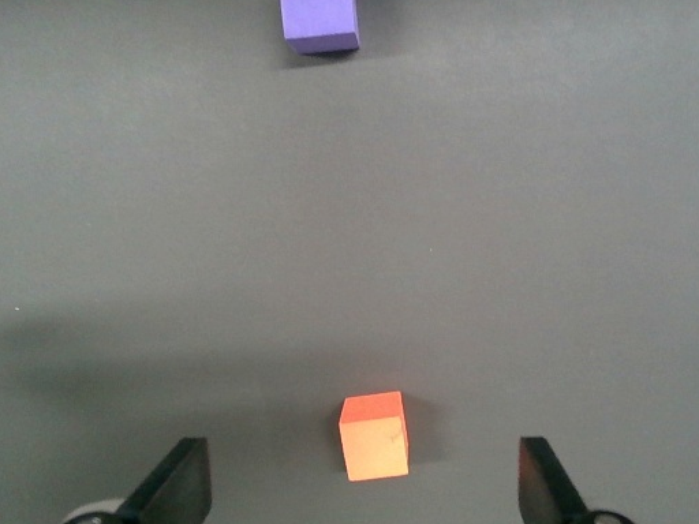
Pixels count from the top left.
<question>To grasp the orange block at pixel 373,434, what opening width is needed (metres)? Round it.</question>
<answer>0.07 m</answer>
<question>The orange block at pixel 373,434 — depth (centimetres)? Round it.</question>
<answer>52 cm</answer>
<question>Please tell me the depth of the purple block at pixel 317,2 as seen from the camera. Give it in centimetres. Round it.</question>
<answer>45 cm</answer>
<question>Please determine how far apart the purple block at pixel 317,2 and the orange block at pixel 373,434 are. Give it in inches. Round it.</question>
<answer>16 in</answer>
